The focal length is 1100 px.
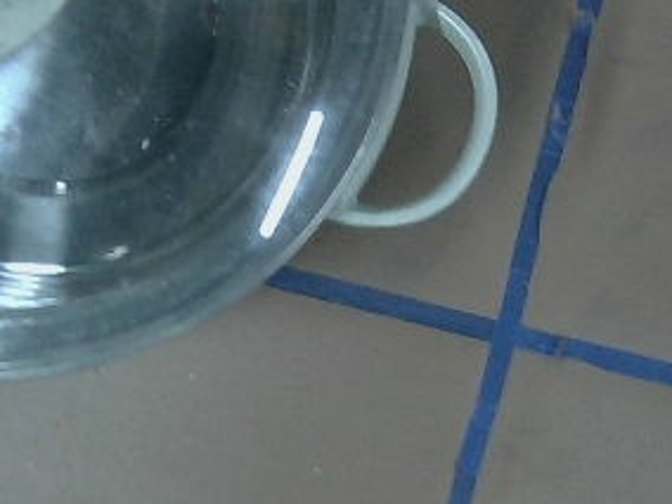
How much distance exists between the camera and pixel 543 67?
0.45 m

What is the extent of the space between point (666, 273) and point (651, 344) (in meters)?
0.03

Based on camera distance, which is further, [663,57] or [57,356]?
[663,57]

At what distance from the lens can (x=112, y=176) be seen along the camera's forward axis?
1.316 ft

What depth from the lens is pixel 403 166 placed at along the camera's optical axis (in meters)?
0.45

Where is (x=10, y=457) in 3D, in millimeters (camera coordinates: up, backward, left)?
(-85, -450, 135)

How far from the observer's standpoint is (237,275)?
0.33 meters

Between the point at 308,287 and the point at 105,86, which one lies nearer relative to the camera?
the point at 105,86

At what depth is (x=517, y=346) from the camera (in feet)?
1.50

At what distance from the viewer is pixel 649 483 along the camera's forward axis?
0.46 meters

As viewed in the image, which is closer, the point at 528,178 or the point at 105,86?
the point at 105,86

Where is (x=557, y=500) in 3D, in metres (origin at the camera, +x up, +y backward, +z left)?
(-0.105, -0.461, -0.094)

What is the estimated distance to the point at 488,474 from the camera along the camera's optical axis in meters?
0.46

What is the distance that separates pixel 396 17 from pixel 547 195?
15.9 centimetres

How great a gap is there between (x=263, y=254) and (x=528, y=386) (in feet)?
0.58

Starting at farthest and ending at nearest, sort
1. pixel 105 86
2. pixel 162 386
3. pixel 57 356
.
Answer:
pixel 162 386 > pixel 105 86 > pixel 57 356

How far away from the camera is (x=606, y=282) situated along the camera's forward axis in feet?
1.50

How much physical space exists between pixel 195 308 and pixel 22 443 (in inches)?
6.59

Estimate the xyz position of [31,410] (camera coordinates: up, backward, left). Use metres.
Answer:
(-0.065, -0.450, 0.125)

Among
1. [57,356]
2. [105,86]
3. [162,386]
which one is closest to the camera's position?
[57,356]

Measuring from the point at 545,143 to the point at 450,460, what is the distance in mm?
137

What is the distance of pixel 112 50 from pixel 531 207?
178mm

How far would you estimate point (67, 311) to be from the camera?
32.6 cm
